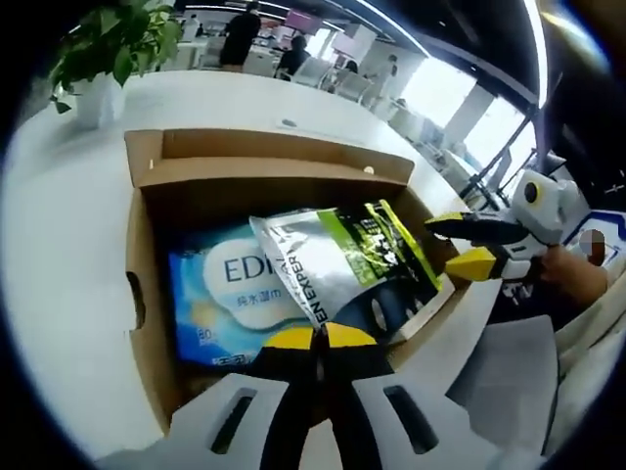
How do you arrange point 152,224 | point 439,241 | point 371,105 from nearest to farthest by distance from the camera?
point 152,224
point 439,241
point 371,105

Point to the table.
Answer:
(59,245)

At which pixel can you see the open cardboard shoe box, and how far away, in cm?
(147,284), 8.3 cm

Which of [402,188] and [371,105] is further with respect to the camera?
[371,105]

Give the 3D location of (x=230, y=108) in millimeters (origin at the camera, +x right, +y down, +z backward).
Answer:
(-218, -303, -399)

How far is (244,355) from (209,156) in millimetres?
241

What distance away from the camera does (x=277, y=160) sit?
11.20 inches

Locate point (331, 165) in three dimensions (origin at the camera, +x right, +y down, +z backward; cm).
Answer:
(1.8, -11.6, -34.3)

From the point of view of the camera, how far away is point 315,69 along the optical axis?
1.949 m

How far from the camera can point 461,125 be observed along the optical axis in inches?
135.50

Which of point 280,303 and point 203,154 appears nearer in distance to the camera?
point 280,303

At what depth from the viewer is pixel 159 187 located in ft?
0.338

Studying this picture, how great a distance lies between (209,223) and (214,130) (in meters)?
0.157

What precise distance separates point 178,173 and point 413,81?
19.431 feet

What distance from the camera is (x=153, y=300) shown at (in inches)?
3.42

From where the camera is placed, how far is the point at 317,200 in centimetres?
19.4

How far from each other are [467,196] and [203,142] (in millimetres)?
1180

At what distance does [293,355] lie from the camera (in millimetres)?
77

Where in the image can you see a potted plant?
(108, 43)

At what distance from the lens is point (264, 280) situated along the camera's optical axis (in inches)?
5.73
